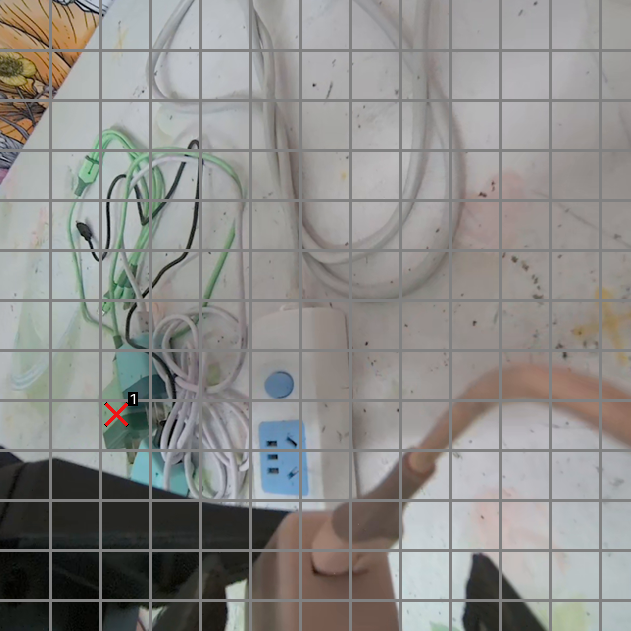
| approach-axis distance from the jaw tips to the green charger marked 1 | 8.6 inches |
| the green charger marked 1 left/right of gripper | left |
